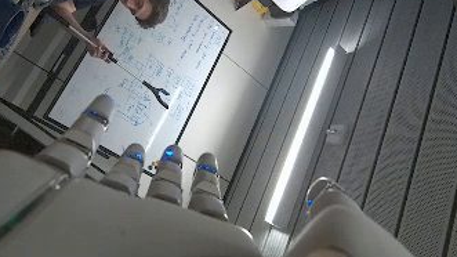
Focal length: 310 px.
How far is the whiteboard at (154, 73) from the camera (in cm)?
189.8
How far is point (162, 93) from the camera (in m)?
1.833
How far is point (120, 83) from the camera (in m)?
1.894
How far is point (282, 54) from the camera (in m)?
2.787
